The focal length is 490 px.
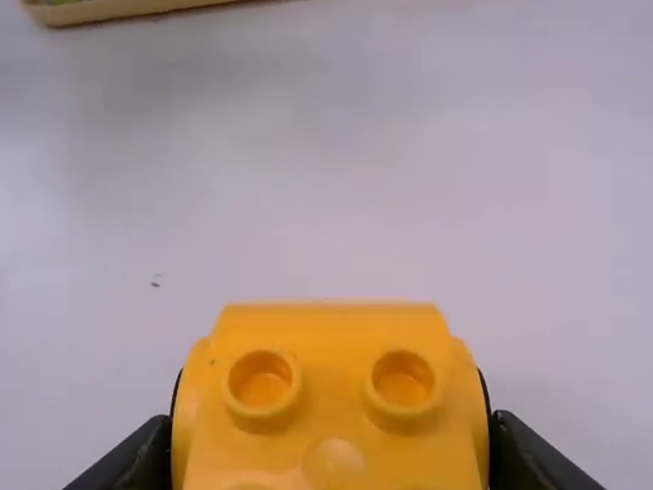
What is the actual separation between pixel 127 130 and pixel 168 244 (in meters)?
0.09

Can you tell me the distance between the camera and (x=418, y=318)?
8.9 centimetres

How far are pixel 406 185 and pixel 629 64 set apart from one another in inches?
5.82

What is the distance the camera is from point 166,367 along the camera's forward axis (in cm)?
14.6

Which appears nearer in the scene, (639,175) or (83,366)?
(83,366)

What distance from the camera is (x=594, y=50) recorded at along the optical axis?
26.0 cm

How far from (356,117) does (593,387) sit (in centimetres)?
15.5

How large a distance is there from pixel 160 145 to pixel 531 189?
0.17 meters

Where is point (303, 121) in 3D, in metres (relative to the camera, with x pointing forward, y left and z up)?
(0.236, 0.011, 0.058)

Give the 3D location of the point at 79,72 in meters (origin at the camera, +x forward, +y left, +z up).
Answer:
(0.298, 0.148, 0.103)

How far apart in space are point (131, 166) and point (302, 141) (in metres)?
0.08

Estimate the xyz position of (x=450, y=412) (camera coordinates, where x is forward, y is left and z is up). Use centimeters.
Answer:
(7.6, -1.9, -2.6)

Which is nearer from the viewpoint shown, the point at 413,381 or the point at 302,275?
the point at 413,381

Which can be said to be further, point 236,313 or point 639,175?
point 639,175

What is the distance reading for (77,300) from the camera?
169 mm

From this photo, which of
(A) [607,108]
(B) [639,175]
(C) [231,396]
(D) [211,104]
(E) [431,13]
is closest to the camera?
(C) [231,396]

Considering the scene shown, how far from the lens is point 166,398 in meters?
0.14

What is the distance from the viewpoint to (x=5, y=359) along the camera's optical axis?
0.15 metres

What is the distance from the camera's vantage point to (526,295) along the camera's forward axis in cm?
15.3

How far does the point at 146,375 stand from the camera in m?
0.14

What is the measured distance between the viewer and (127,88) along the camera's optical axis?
27.7 centimetres

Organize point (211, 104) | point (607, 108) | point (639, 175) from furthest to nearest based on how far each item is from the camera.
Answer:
point (211, 104) > point (607, 108) > point (639, 175)

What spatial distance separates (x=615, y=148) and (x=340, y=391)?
0.594ft
